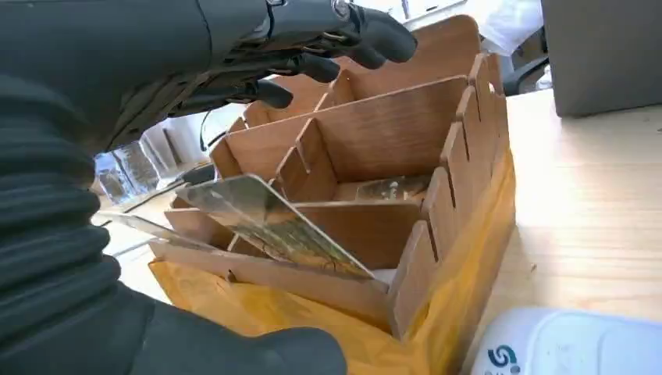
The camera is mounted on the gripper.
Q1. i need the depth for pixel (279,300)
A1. The distance from the camera to pixel (279,300) is 15.4 cm.

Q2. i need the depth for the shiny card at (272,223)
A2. The distance from the camera to the shiny card at (272,223) is 10.8 cm.

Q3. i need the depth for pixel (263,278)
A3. The distance from the camera to pixel (263,278) is 15.5 cm.

